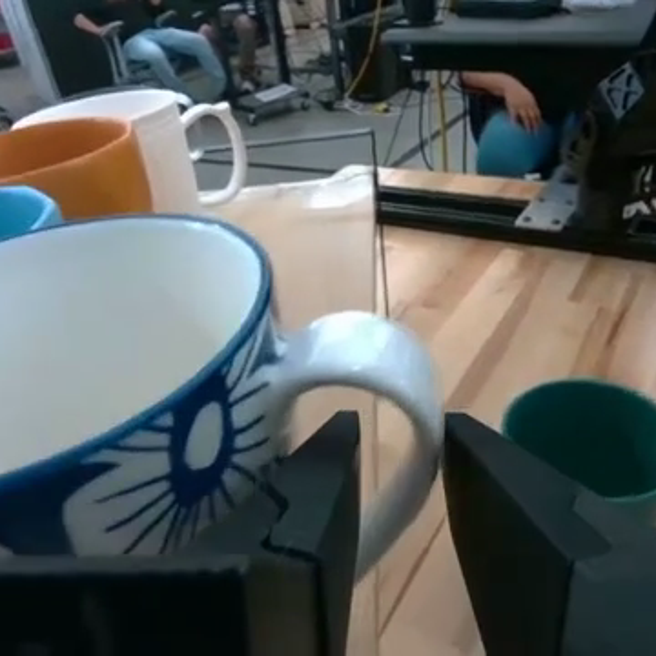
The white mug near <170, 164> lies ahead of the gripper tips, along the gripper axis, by 23 centimetres.
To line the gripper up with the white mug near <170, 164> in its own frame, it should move 11 centimetres left and 3 centimetres up.
